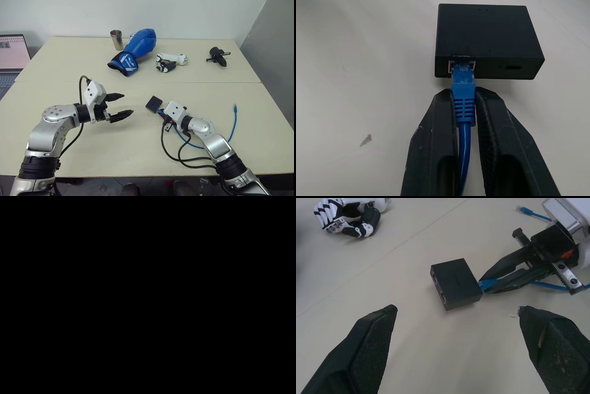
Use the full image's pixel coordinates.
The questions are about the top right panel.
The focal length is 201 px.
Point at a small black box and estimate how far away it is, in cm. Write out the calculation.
Pixel: (488, 39)
Opposite edges: (436, 40), (538, 42)
Size in pixels = sqrt((538 - 436)**2 + (42 - 40)**2) = 102 px
Real size ~ 5.6 cm
Distance = focal length * real size / size in pixels = 201 * 5.6 / 102 = 11.0 cm
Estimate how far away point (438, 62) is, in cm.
10.4
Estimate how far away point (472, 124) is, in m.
0.089
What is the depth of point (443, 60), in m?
0.103
